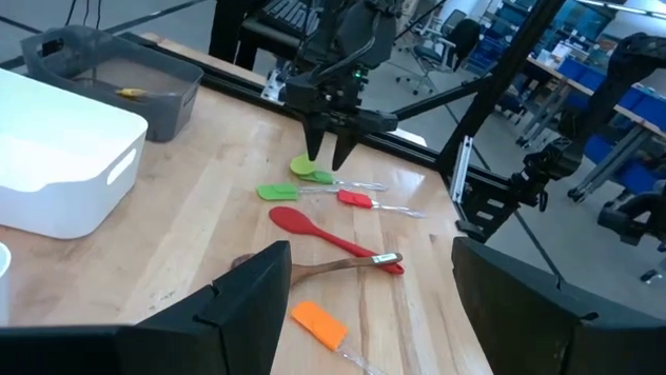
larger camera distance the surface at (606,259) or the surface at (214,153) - the surface at (606,259)
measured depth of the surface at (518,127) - 5.13 m
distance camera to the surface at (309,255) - 0.43 m
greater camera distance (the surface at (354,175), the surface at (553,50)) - the surface at (553,50)
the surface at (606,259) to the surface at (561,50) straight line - 2.25 m
